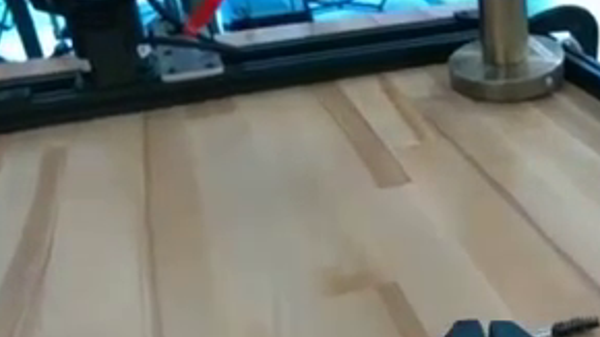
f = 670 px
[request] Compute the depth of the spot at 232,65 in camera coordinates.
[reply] ~617 mm.
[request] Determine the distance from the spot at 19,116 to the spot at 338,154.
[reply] ~260 mm.
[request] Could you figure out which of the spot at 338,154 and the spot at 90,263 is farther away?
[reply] The spot at 338,154.
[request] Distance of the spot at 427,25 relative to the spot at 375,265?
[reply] ~368 mm.
